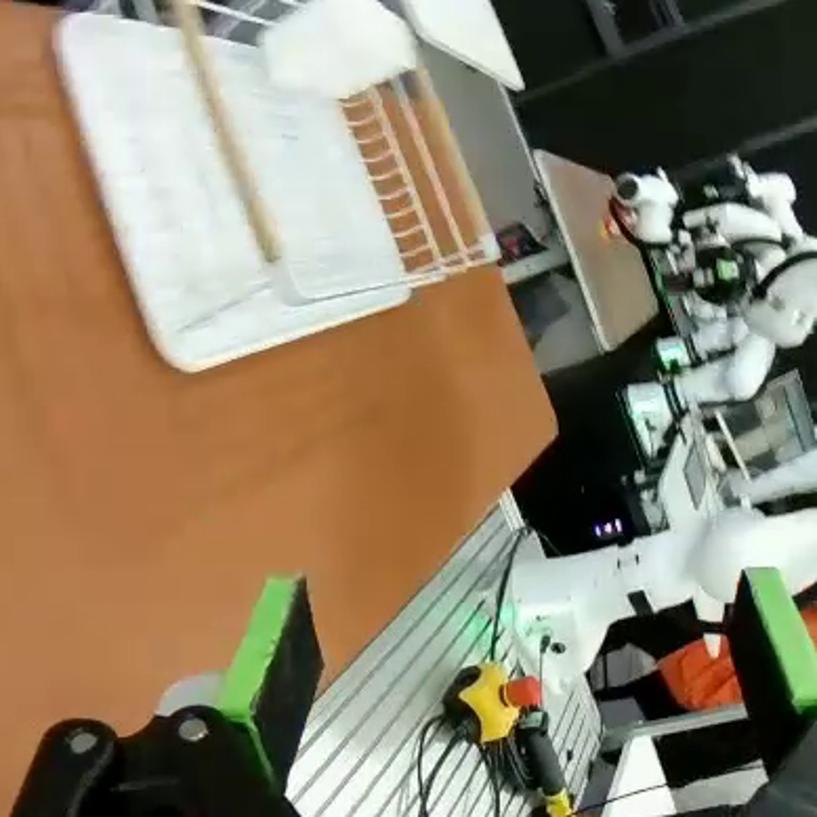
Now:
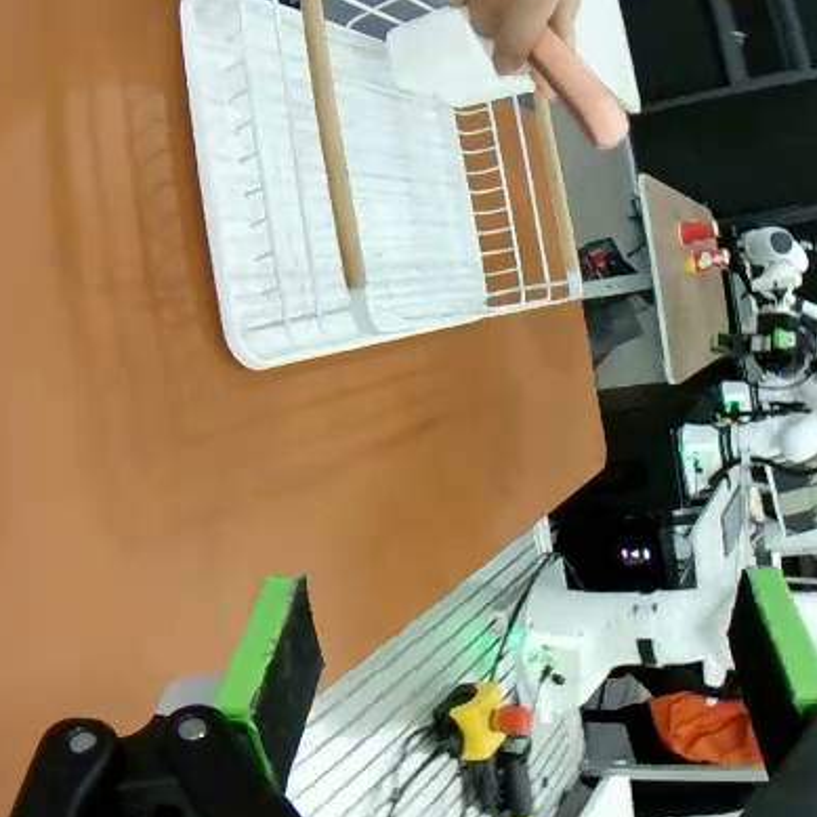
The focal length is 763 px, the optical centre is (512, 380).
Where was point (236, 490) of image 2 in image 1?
[194, 495]
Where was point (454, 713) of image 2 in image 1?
[464, 695]
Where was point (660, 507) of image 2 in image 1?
[622, 472]
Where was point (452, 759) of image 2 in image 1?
[471, 744]
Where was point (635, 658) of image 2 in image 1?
[629, 611]
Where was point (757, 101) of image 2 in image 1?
[637, 67]
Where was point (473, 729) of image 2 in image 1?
[486, 708]
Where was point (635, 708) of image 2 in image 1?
[643, 679]
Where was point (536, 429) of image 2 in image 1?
[482, 402]
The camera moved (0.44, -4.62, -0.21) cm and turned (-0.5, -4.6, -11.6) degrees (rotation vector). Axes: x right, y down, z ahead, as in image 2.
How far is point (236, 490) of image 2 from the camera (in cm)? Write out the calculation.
Match in image 1: (194, 495)
Lens distortion: too large to triangulate
Depth by eye ≈ 52.7 cm
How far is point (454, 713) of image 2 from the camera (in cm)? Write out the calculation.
Match in image 1: (464, 695)
Lens distortion: too large to triangulate
Depth by eye ≈ 85.4 cm
